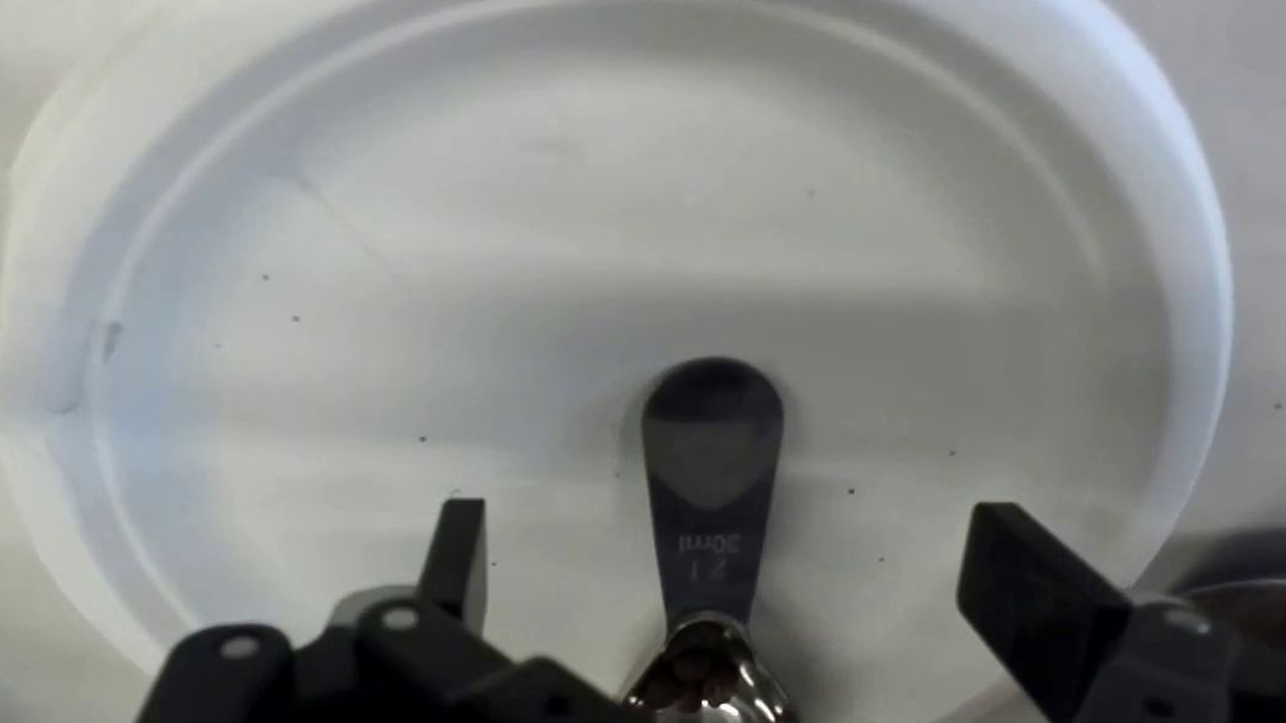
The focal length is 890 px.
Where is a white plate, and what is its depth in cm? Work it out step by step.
Location: (608, 181)
Edge pixels: (3, 294), (1226, 385)
Apparent size = √((1226 - 3)² + (385 - 294)²) = 1226 px
True size ≈ 22.5 cm
Depth = focal length × true size / apparent size = 890 × 22.5 / 1226 = 16.3 cm
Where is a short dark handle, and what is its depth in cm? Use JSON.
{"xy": [713, 484], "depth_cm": 18.7}
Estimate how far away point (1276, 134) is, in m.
0.147
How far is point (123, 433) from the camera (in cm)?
17.2
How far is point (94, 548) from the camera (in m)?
0.174
